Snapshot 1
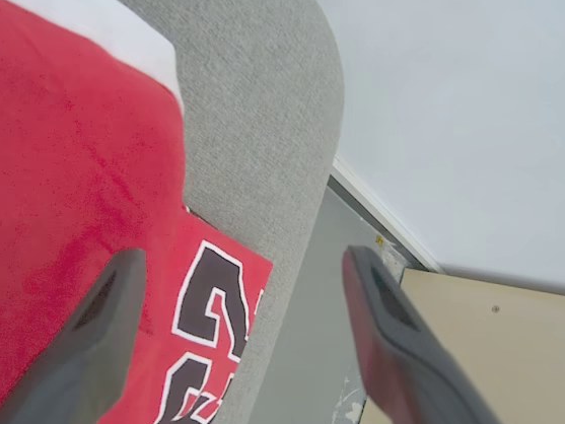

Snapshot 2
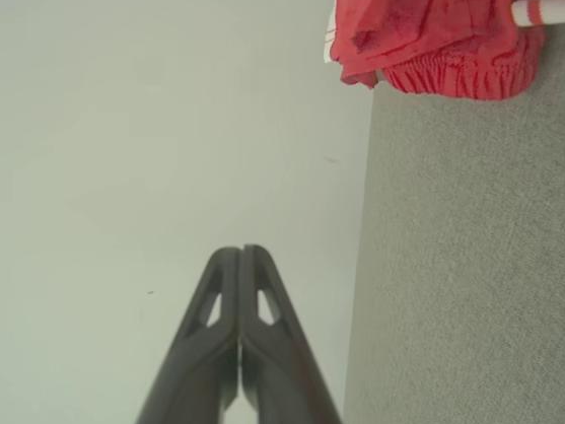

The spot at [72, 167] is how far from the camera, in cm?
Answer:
58.6 centimetres
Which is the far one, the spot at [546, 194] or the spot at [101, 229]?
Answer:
the spot at [101, 229]
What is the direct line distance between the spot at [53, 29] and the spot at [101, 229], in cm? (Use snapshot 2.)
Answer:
23.2 centimetres
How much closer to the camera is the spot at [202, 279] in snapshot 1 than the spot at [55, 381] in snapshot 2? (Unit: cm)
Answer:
44.2 centimetres
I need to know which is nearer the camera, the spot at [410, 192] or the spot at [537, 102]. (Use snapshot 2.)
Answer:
the spot at [537, 102]
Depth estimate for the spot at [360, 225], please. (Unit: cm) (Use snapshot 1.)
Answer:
84.2 centimetres
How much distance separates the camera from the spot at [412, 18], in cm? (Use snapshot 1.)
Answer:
43.0 centimetres
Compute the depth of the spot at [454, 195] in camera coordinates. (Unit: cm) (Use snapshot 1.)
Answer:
65.7 centimetres
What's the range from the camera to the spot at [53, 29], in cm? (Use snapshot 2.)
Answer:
53.2 centimetres
